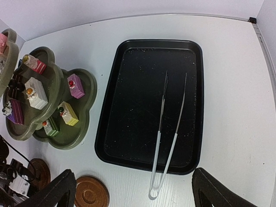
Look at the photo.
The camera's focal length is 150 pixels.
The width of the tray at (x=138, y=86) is 9.5in.
